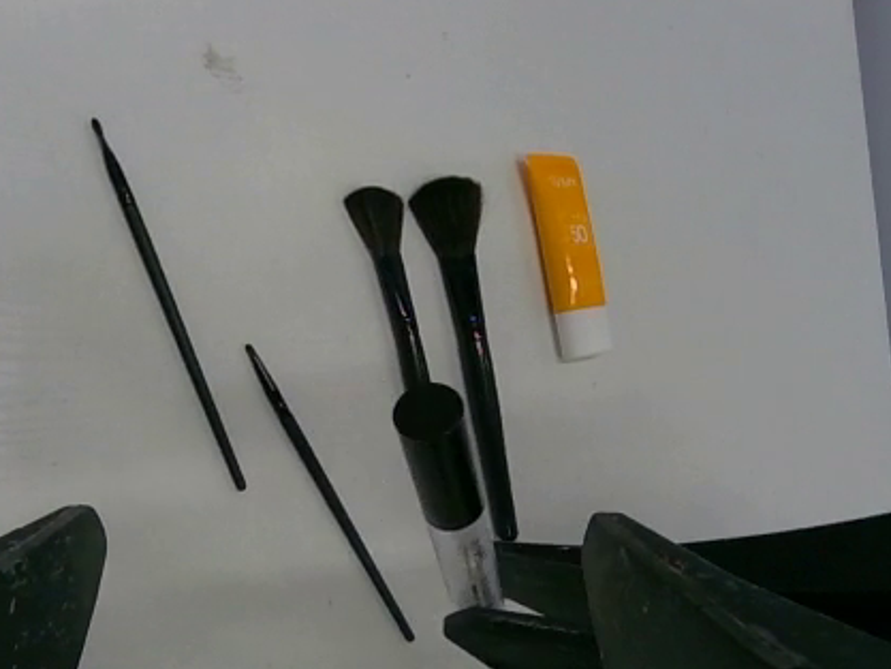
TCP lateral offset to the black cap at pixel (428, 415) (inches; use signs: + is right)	+0.6
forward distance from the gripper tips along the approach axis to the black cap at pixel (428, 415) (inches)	0.8
